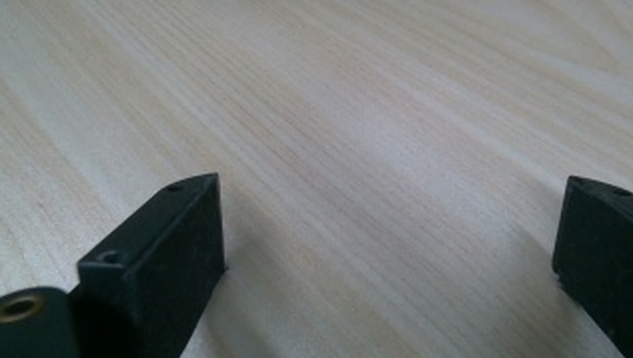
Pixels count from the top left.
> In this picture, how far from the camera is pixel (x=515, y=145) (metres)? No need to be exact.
0.11
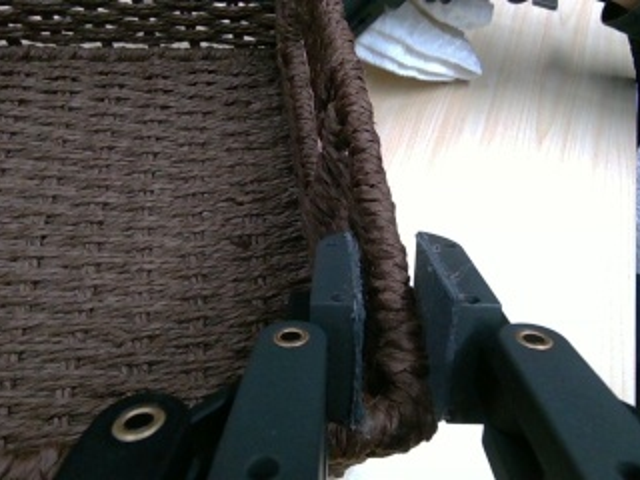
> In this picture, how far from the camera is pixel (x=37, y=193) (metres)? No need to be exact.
0.23
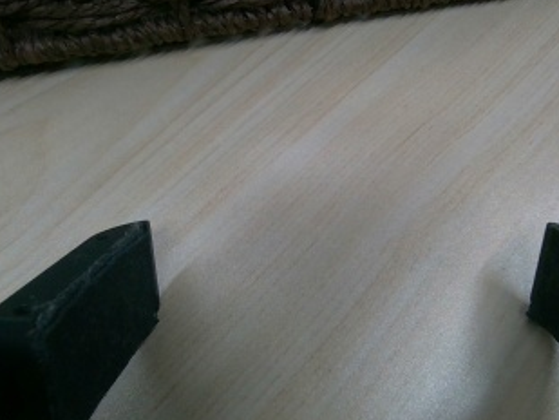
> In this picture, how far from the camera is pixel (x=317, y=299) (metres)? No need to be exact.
0.10
